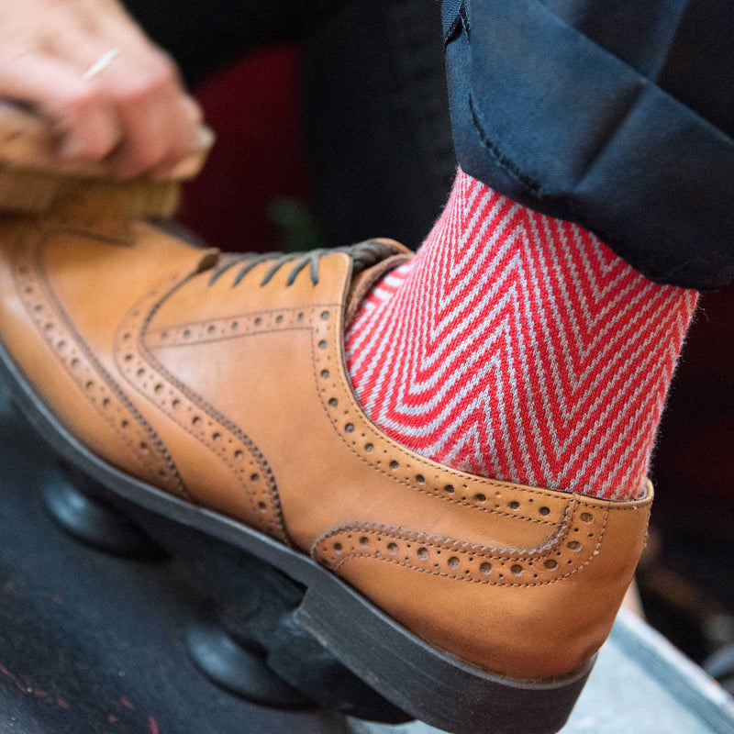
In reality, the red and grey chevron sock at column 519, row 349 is 9.6 centimeters wide.
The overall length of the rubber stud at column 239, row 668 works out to 5.1 centimeters.
